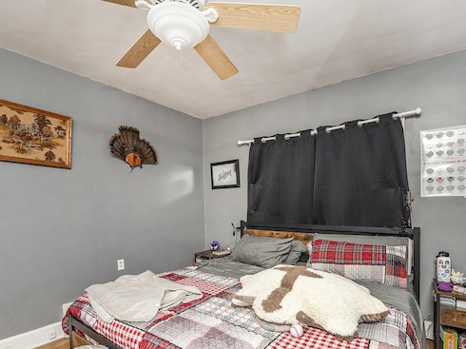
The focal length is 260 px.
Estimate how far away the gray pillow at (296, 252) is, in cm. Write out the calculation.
Edges: (296, 239), (296, 264)
True size ≈ 25.5 cm
Size in the image = 264 - 239 = 25 px
Distance = focal length × true size / size in the image = 260 × 25.5 / 25 = 265.2 cm
